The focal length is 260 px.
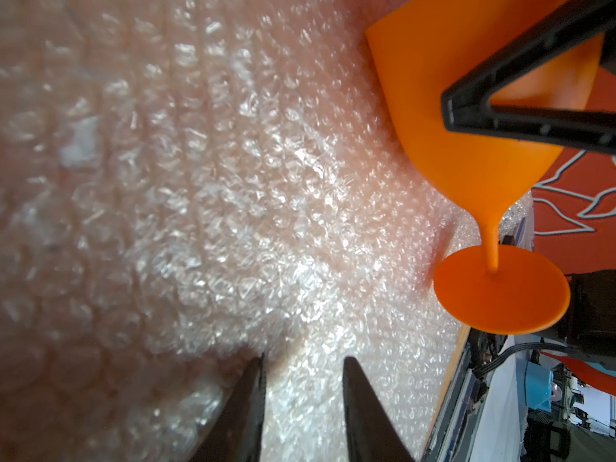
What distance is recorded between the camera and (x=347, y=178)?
126 millimetres

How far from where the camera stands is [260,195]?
93mm

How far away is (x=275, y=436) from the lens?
0.342 feet

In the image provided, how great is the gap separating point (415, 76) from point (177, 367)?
138 millimetres

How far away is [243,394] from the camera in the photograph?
76 millimetres

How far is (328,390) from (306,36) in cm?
14.7

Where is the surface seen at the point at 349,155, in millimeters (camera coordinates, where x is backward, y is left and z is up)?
(-127, -20, 35)

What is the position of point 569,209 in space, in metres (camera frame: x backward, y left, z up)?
(-0.516, -0.512, 0.040)

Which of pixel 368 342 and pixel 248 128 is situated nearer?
pixel 248 128

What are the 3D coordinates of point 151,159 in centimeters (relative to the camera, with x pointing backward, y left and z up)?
(-6.9, 4.2, 1.8)

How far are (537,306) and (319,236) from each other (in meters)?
0.147

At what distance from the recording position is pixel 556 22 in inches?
3.14

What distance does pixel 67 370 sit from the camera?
60mm

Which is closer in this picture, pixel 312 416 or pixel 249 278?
pixel 249 278

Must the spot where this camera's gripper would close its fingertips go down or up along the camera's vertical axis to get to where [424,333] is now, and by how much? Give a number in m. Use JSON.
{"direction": "down", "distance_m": 0.024}

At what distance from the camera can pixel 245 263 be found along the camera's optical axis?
0.091m

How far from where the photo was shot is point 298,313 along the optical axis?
109 millimetres

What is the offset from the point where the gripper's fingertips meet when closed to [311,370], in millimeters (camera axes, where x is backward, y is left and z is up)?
(-20, -3, -10)

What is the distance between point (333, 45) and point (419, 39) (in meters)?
0.036

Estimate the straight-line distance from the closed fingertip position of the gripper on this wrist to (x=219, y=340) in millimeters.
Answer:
33

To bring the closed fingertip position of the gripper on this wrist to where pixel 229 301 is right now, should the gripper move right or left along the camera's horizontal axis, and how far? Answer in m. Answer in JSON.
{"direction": "left", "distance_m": 0.025}

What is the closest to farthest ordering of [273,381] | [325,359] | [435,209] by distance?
[273,381] → [325,359] → [435,209]

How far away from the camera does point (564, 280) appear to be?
0.535ft

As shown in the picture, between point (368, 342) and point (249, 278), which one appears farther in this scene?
point (368, 342)

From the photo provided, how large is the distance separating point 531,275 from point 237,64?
20.6 cm

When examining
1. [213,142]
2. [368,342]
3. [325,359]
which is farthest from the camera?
[368,342]
